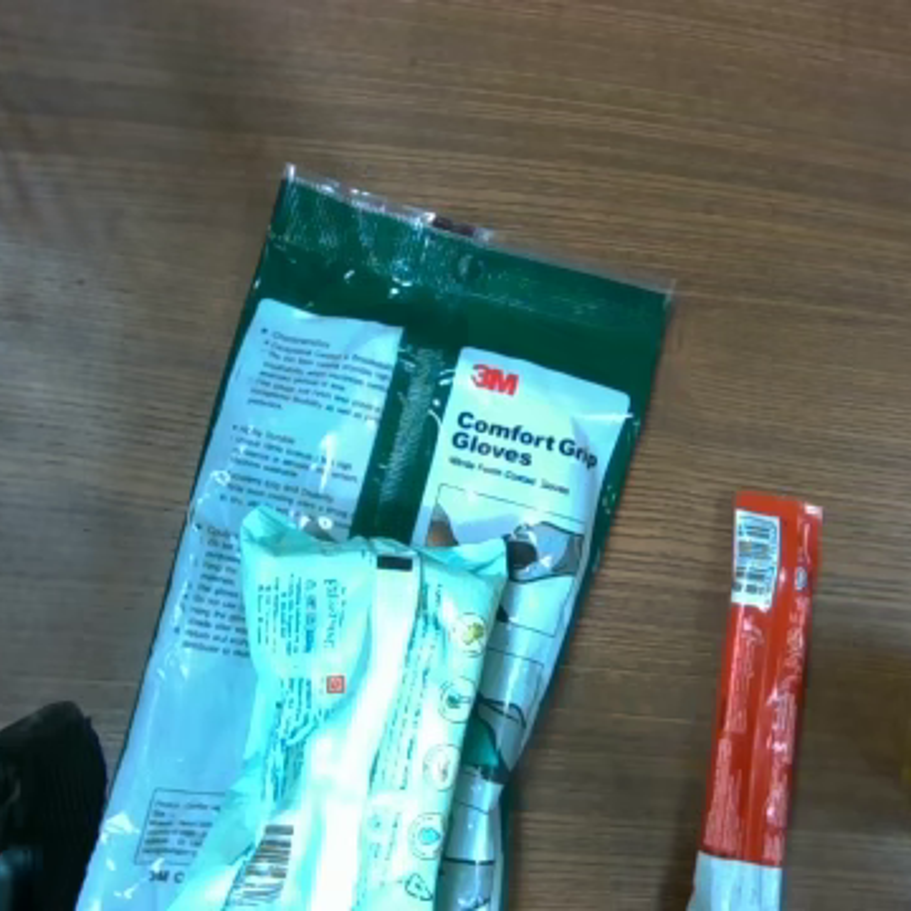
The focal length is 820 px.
| the green glove packet at pixel 456,431 horizontal side vs hand | Left. |
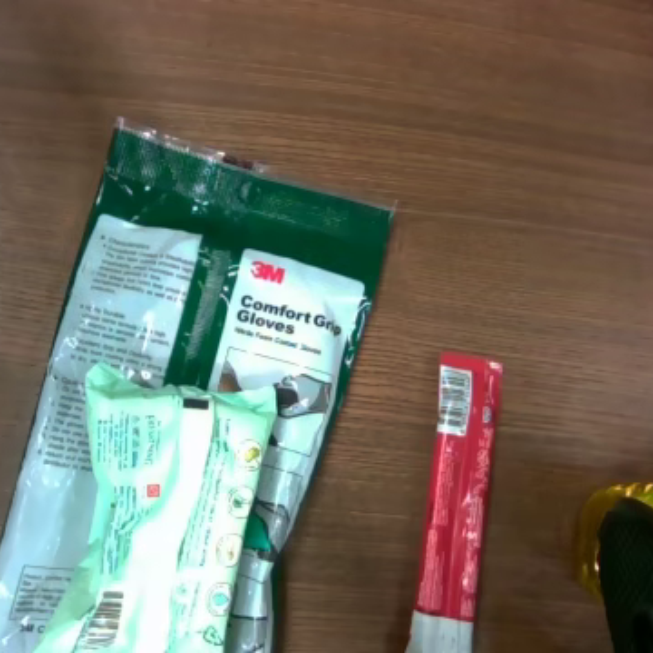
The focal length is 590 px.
| the glove packet at pixel 211,363 horizontal side vs hand | Left. |
